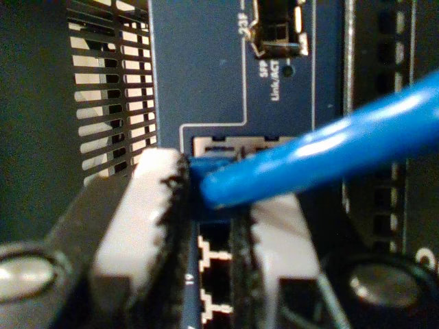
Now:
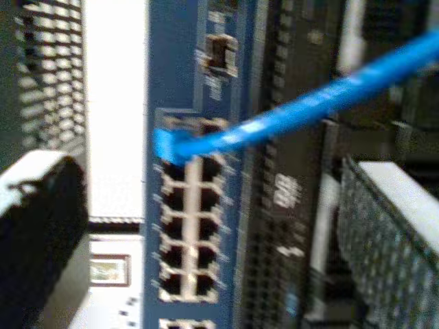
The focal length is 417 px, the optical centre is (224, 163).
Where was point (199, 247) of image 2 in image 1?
out of view
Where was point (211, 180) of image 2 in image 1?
hidden
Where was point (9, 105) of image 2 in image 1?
[67, 145]
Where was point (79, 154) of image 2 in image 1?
hidden
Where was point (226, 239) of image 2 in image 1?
out of view
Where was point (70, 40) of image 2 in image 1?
[145, 74]
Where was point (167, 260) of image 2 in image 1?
out of view
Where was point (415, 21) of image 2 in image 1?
out of view
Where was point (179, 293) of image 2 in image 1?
out of view
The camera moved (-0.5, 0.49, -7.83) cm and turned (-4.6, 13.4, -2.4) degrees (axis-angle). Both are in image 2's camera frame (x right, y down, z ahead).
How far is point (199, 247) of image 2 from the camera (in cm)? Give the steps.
Match in image 1: out of view, so can't triangulate
Depth by eye ~ 19.2 cm
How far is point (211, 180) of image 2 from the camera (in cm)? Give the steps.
Match in image 1: hidden, so can't triangulate
Depth by eye ~ 18.3 cm
